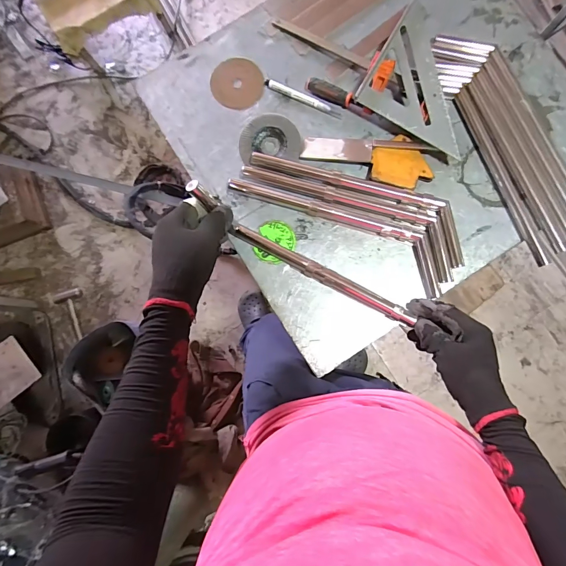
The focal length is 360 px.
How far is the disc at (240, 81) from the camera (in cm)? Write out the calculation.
Opposite edges: (209, 84), (265, 84)
True size ≈ 8.8 cm
Size in the image = 265 - 209 = 56 px
Depth = focal length × true size / size in the image = 360 × 8.8 / 56 = 56.6 cm
